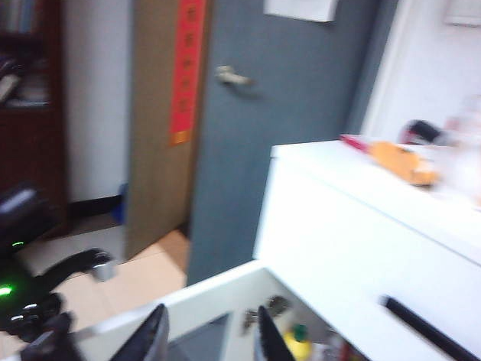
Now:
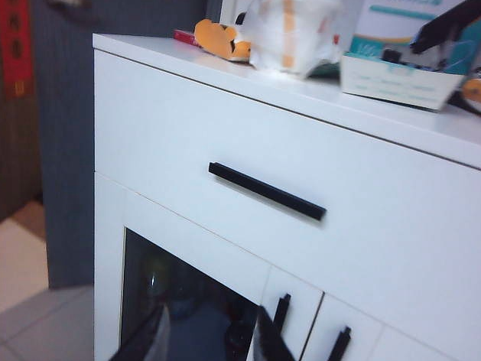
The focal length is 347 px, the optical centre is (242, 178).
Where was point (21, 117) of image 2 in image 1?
[177, 161]
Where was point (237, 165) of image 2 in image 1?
[416, 306]
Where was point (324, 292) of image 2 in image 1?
out of view
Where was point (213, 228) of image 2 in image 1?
[376, 358]
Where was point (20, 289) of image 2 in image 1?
hidden
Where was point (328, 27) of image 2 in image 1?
out of view
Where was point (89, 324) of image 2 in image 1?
out of view
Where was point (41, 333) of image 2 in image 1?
out of view
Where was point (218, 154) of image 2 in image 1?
[394, 288]
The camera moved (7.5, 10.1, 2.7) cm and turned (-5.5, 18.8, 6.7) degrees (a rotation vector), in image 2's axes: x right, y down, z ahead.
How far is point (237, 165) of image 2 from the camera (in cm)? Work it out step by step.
In image 1: (416, 306)
Lens distortion: small
With the camera's turn undone = (416, 306) rotated by (5.5, -18.8, -6.7) degrees = (297, 246)
Disparity in y = 246 − 165 = 81 px
Pixels from centre = 246 − 178 = 68 px
Depth = (focal length × move down − pixels from centre × move ahead) ÷ disparity = (347 × 10.1 − 68 × 2.7) ÷ 81 = (3504.7 − 183.6) ÷ 81 = 3321.1 ÷ 81 = 41.0 cm
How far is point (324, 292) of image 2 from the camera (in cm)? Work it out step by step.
In image 1: out of view, so can't triangulate
Depth ≈ 41.1 cm
